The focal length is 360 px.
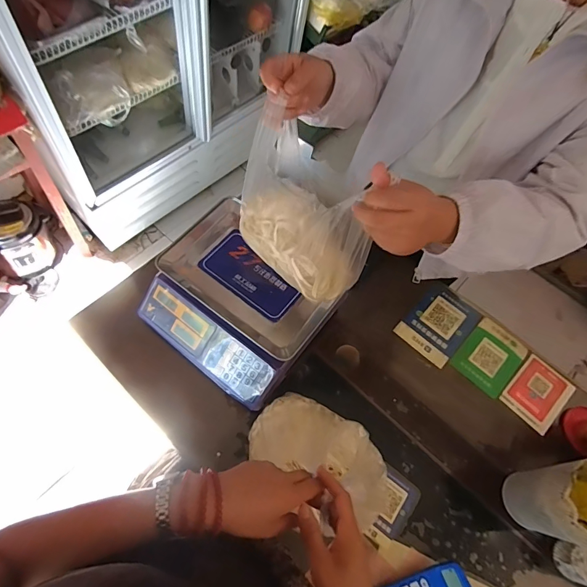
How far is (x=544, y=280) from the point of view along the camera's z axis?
195.2 cm

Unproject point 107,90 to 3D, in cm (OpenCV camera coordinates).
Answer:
(-61.7, -66.1, 116.6)

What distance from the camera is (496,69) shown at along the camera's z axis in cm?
59.8

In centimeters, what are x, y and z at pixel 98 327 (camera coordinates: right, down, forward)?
(-40.7, 7.2, 70.8)

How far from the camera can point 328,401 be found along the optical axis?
29.16 inches

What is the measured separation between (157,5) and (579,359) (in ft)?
7.07

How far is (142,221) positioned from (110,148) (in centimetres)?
32.4

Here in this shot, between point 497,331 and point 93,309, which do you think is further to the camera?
point 497,331

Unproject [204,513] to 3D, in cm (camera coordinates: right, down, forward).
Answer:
(-8.7, 21.3, 32.9)

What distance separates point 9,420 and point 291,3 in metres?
2.12

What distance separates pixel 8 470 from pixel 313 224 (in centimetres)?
165.9

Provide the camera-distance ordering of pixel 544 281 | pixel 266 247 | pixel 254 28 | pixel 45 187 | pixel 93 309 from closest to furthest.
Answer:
pixel 266 247, pixel 93 309, pixel 45 187, pixel 254 28, pixel 544 281

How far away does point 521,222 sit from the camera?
0.48 m

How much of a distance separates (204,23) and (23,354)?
1.50 m

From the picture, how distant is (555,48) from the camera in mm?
522

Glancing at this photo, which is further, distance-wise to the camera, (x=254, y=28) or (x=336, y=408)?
(x=254, y=28)

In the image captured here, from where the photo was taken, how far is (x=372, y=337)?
0.84m

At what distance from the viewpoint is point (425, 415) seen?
0.76 meters

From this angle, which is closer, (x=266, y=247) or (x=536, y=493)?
(x=266, y=247)

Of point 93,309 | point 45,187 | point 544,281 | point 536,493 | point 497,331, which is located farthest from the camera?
point 544,281

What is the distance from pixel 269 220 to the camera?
1.766ft

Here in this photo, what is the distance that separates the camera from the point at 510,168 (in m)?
0.60

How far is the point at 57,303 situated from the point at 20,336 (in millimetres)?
209
